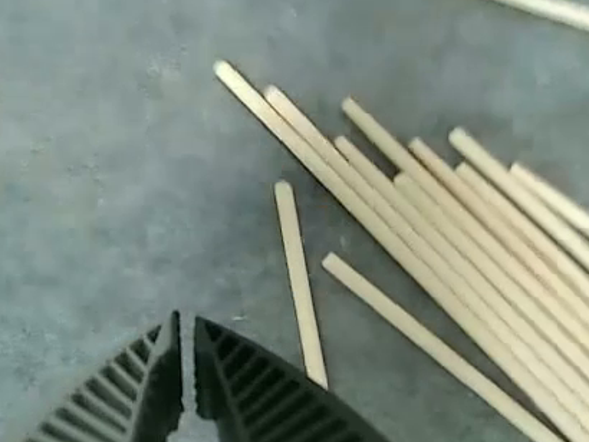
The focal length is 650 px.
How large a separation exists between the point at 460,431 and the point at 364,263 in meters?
0.054

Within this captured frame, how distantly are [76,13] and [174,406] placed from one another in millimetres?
118

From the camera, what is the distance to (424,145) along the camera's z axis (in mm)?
184

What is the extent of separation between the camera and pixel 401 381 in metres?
0.187

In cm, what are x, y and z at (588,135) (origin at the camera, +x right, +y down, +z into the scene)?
(8.1, -2.4, 19.1)

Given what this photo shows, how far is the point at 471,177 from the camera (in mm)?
184

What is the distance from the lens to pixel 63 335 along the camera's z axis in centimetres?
18.1

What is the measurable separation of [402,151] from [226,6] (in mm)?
64

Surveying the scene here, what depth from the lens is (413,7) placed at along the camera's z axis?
18.6cm

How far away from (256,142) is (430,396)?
8.6 centimetres

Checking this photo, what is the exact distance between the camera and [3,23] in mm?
179

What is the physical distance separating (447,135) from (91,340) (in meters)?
0.116

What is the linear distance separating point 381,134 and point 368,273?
3.9cm

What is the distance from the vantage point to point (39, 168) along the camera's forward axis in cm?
18.0

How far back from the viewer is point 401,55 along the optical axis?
0.186m

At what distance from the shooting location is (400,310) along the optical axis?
0.602 ft

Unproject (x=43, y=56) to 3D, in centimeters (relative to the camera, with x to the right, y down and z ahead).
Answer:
(-7.1, -4.7, 18.0)

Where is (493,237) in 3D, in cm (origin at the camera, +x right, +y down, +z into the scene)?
(5.4, 0.5, 18.6)
